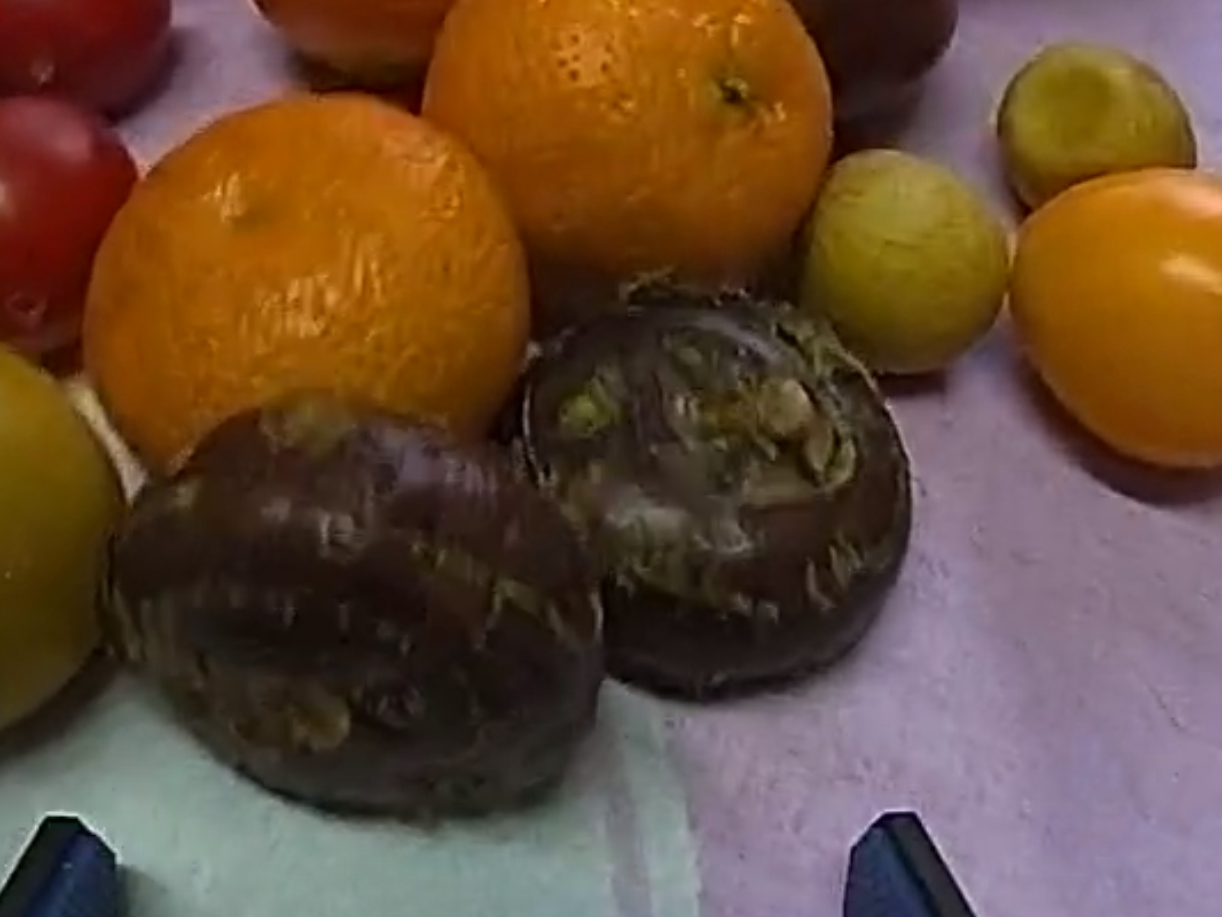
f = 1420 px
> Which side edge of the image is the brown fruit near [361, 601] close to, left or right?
left
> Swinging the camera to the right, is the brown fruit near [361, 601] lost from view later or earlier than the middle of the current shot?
earlier
